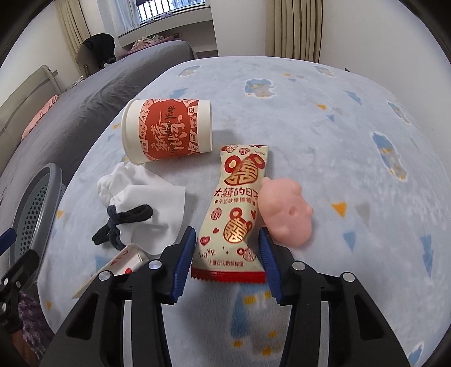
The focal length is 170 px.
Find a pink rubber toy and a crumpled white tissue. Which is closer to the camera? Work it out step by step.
Pink rubber toy: at (285, 214), depth ≈ 10.4 cm
Crumpled white tissue: at (152, 198), depth ≈ 13.5 cm
Comparison: 10.4 < 13.5
Closer to the camera: pink rubber toy
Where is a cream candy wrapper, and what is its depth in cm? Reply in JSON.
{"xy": [237, 198], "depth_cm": 11.7}
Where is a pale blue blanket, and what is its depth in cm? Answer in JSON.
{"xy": [324, 135], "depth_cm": 17.8}
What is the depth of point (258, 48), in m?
1.30
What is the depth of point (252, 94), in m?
0.24
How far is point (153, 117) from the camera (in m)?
0.13
